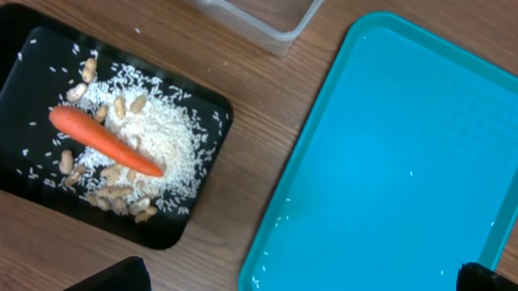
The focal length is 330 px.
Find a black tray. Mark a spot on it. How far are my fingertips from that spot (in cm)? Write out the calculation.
Where the fingertips would meet: at (300, 275), depth: about 9.5 cm
Black tray: at (13, 40), depth: about 35.9 cm
Ahead = object depth - fingertip depth = 35.9 - 9.5 = 26.4 cm
Right of the fingertips: about -32.3 cm
Down from the fingertips: about -16.8 cm
Straight-line distance = sqrt(ahead^2 + right^2 + down^2) = sqrt(26.4^2 + (-32.3)^2 + (-16.8)^2) = 45.0 cm
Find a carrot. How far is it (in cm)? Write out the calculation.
Position in the image: (103, 140)
Edge pixels: (52, 110), (162, 175)
Size in the image = sqrt((162 - 52)^2 + (175 - 110)^2) = 128 px
Real size: about 13.4 cm
Distance from the camera = focal length * real size / size in the image = 330 * 13.4 / 128 = 34.5 cm
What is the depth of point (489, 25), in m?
0.436
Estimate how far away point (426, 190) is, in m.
0.425
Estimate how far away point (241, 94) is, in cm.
40.2
